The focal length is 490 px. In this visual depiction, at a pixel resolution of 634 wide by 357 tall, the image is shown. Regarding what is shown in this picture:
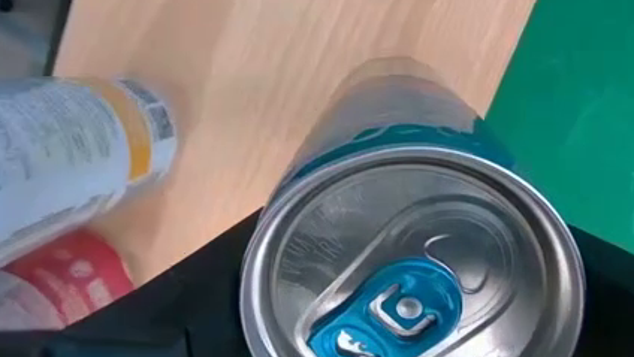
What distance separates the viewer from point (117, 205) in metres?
0.201

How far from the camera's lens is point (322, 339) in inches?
3.09

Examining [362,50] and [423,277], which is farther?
[362,50]

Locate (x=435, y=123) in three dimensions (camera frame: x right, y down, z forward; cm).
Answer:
(2.1, -1.0, 8.4)

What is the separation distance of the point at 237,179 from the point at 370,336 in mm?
169

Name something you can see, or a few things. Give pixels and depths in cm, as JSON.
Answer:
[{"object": "teal canned beverage", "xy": [411, 275], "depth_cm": 7.5}, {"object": "red can", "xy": [59, 280], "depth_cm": 21.0}]

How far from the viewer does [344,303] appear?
3.08 inches

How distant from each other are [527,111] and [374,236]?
0.703 feet

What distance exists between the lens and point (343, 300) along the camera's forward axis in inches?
3.12

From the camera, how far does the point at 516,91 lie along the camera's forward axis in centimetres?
25.7

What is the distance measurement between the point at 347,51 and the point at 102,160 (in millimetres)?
110

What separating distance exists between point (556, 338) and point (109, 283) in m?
0.207

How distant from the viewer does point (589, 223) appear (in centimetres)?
26.5

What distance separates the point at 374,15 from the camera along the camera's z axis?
0.213 meters

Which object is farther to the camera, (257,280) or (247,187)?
(247,187)

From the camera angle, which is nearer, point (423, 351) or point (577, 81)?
point (423, 351)

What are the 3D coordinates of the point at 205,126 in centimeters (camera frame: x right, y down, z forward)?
(-5.2, -2.5, 23.5)

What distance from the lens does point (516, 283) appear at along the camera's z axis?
7.7 cm
